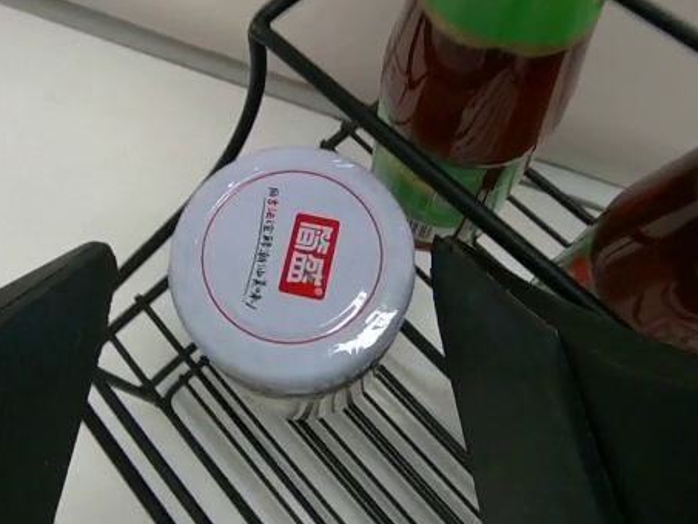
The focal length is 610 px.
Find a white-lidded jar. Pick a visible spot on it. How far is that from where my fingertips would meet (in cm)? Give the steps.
Where the fingertips would meet: pixel (271, 252), depth ≈ 14.9 cm
White-lidded jar: pixel (295, 270), depth ≈ 14.7 cm
Forward = object depth − fingertip depth = 14.7 − 14.9 = -0.2 cm
Right of the fingertips ≈ 0.6 cm
Down from the fingertips ≈ 0.4 cm
Distance = √(forward² + right² + down²) = √((-0.2)² + 0.6² + 0.4²) = 0.7 cm
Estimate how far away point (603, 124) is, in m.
0.375
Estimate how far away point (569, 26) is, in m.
0.126
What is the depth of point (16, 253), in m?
0.411
